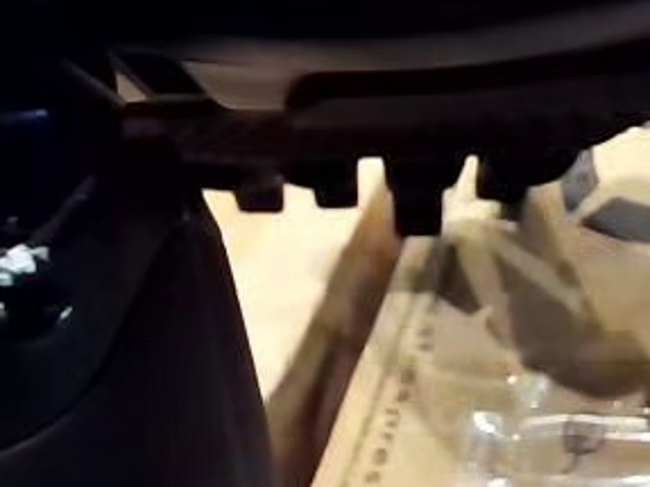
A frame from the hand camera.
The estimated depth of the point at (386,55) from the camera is 6.6 centimeters.
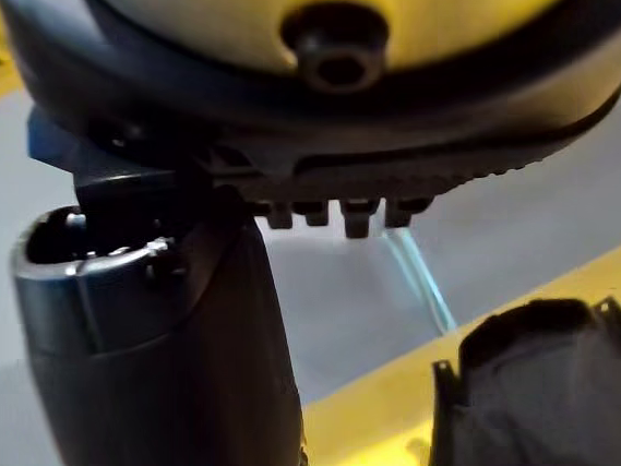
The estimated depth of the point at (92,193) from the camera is 6.1 centimeters.
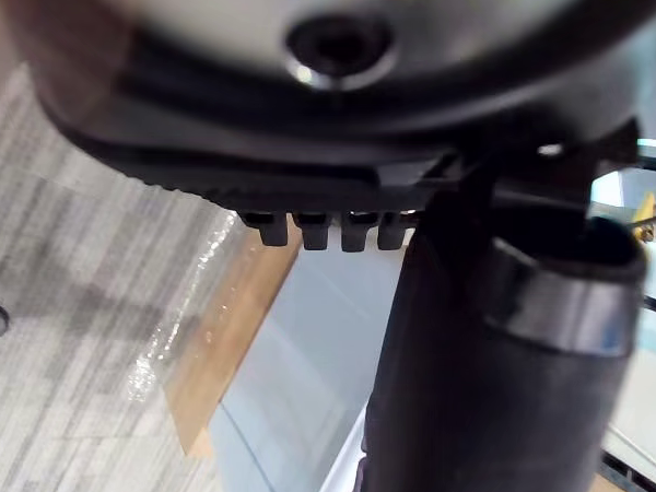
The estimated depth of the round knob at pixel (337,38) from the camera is 4.8 centimeters.
